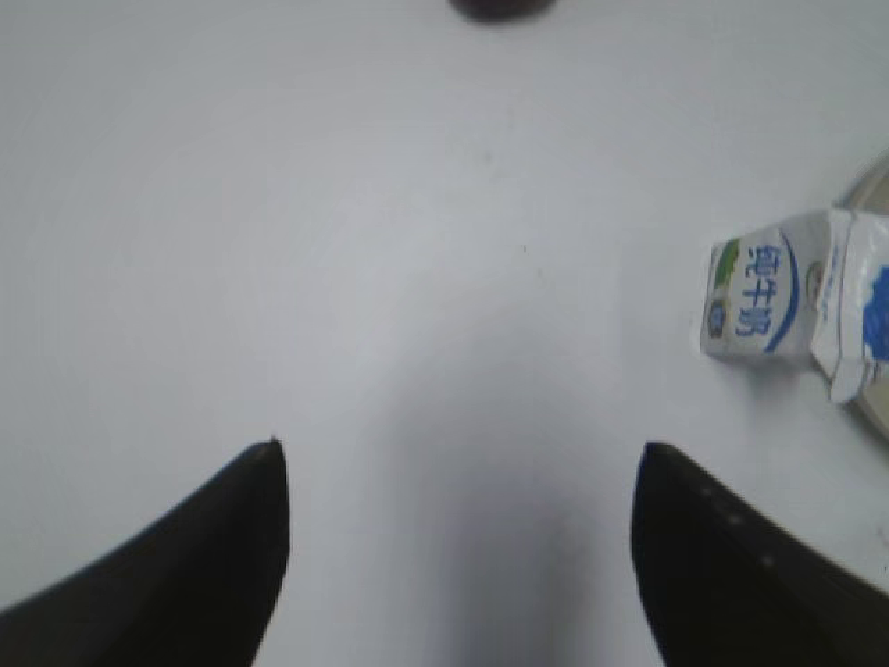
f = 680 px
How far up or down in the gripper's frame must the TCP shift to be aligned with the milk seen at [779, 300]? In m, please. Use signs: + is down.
0.031
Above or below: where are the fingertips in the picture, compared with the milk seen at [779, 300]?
below
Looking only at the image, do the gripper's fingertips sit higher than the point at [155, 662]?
yes
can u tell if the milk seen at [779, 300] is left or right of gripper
right
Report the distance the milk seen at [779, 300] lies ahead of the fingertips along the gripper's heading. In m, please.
0.194
